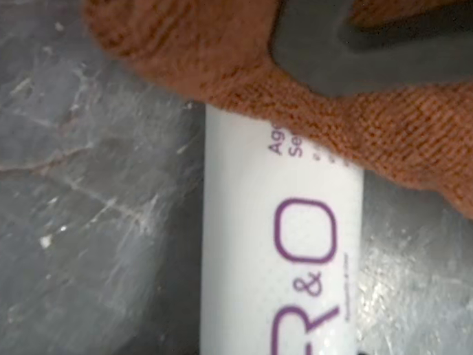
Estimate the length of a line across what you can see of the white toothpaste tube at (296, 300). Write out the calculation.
Real size ≈ 2.7 cm
Opposite edges: (202, 297), (352, 302)
Size in the image = √((352 − 202)² + (302 − 297)²) = 150 px
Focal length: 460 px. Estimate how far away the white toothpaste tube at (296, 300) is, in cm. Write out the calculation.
Depth = focal length × real size / size in the image = 460 × 2.7 / 150 = 8.3 cm
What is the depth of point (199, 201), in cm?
10.8
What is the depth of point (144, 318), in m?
0.10
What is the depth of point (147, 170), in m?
0.11
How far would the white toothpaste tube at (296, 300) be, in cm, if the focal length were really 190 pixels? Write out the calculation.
Depth = focal length × real size / size in the image = 190 × 2.7 / 150 = 3.4 cm
